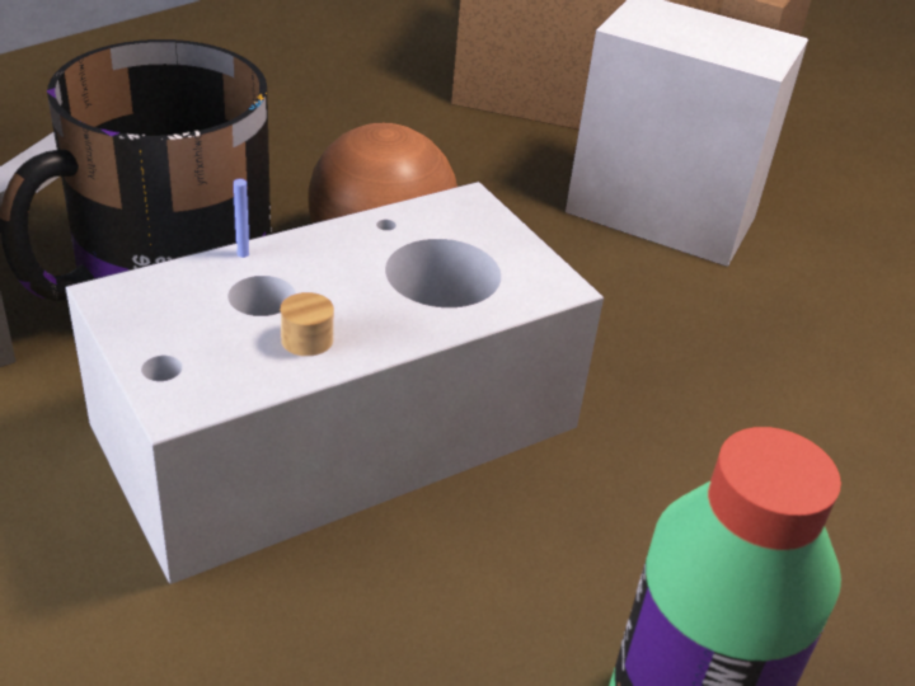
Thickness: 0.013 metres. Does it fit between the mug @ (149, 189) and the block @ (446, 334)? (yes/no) yes
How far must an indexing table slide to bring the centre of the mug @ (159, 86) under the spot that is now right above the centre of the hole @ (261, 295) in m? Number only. 0.103
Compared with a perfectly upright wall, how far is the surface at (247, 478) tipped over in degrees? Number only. 0
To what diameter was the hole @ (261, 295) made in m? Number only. 0.023
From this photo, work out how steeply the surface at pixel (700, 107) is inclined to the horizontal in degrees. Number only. 90
